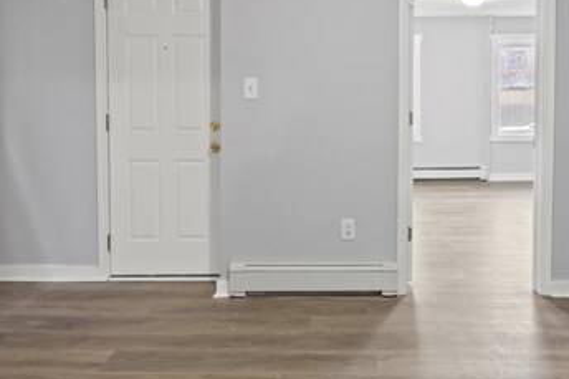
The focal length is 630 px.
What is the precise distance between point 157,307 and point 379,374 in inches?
57.8

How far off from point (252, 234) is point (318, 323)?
0.73 metres

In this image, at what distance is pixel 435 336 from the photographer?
312cm

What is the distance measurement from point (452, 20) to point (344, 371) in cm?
680

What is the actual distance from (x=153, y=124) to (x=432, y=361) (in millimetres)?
2276

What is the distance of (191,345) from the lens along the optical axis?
3.10m

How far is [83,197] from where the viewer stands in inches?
163

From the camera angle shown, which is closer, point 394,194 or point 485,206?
point 394,194

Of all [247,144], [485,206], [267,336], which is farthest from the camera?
[485,206]

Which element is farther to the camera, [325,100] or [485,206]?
[485,206]

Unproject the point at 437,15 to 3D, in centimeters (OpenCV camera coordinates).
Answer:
(209, -237, 828)

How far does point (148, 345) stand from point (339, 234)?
1268mm

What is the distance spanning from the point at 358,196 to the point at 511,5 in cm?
511

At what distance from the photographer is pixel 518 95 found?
335 inches

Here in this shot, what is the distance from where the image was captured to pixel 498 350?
2.94 meters

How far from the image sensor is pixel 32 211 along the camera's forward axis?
163 inches

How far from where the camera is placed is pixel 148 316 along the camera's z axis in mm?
3507

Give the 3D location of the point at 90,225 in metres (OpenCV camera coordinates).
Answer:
(-1.23, 0.22, 4.15)

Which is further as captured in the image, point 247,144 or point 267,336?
point 247,144

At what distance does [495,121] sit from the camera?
8511 millimetres

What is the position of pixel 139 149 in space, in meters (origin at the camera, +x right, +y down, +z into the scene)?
(-0.92, -0.26, 4.10)

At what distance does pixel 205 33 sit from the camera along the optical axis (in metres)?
3.96

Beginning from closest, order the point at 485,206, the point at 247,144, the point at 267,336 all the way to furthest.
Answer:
the point at 267,336 → the point at 247,144 → the point at 485,206
